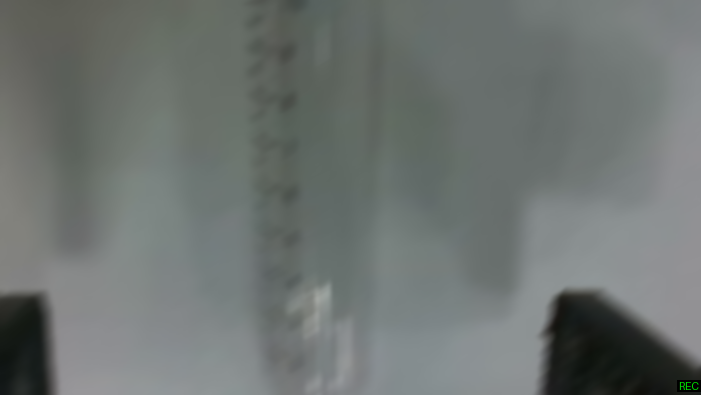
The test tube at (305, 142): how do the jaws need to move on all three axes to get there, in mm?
4 mm to the right; 19 mm up; 26 mm forward
